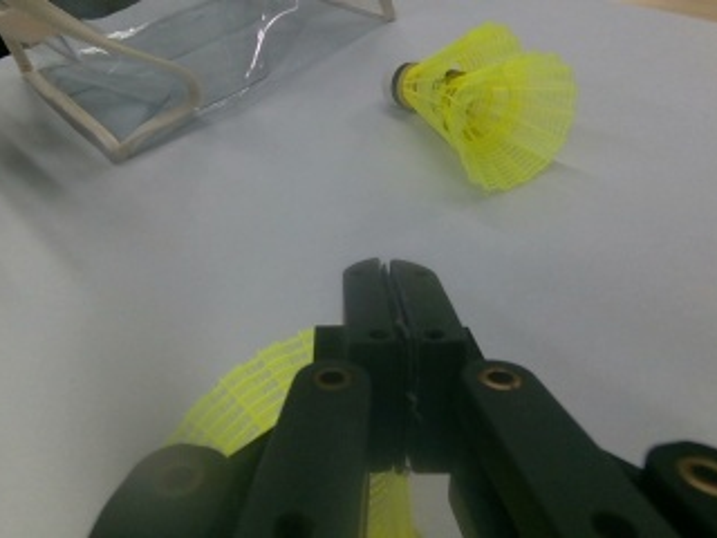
Prompt: Give the true size of the yellow shuttlecock seen at (491, 93) along its longest axis. Measure in millimetres. Just the number.
Response: 79

Prompt: From this vantage point, how far off is the yellow shuttlecock seen at (491, 93) (millimetres)? Just the number.
Response: 249

